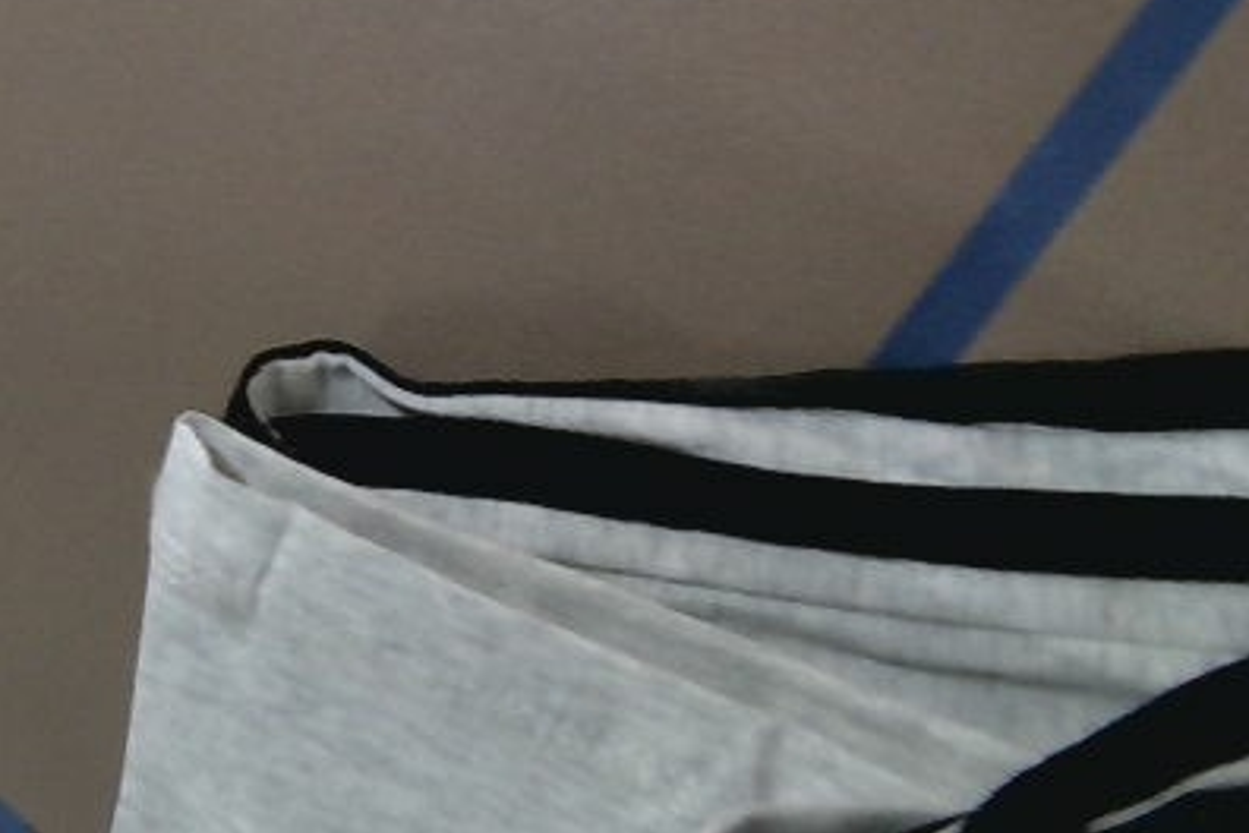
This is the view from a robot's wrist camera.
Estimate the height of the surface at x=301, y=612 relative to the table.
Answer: Its height is 16 mm.
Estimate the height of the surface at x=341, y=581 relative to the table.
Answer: Its height is 17 mm.
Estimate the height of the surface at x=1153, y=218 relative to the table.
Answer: Its height is 0 mm.
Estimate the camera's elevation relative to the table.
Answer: It's 219 mm up.
